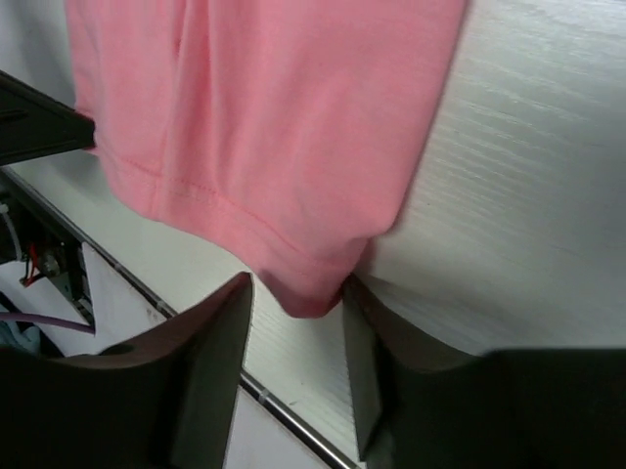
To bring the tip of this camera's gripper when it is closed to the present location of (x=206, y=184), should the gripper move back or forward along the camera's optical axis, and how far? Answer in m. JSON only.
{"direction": "forward", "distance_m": 0.020}

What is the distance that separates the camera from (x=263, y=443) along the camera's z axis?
8.67 inches

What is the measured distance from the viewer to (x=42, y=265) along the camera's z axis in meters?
0.37

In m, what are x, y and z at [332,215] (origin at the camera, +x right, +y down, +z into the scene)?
(0.006, -0.009, 0.132)

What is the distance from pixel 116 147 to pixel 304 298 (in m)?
0.12

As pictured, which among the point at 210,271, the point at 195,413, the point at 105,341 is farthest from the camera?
the point at 105,341

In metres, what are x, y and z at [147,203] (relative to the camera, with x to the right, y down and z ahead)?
(-0.079, -0.017, 0.181)

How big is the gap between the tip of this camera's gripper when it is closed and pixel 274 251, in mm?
15

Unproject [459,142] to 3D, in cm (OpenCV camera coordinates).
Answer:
(4.1, -2.8, 10.8)

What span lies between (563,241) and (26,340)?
64.4 cm

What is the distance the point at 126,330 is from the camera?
0.29 m

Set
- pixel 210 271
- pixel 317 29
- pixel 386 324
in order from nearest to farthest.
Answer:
pixel 386 324 < pixel 317 29 < pixel 210 271

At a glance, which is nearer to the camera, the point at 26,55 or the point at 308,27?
the point at 308,27

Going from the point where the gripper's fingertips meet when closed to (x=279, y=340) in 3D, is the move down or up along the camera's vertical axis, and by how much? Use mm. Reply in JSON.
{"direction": "down", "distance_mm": 33}

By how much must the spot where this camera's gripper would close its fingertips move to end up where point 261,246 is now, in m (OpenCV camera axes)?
(-0.015, -0.014, 0.006)

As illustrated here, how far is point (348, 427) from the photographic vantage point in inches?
6.89

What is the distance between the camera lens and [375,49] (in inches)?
4.39

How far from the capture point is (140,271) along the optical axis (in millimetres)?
258

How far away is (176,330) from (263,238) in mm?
71

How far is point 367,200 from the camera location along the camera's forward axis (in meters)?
0.13

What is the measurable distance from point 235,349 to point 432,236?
0.229 feet

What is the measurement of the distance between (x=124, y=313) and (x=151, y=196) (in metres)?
0.14

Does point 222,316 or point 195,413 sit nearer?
point 195,413

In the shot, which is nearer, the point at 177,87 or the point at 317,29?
the point at 317,29

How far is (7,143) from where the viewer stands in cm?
20.6

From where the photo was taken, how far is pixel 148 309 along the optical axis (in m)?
0.26

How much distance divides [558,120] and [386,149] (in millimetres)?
45
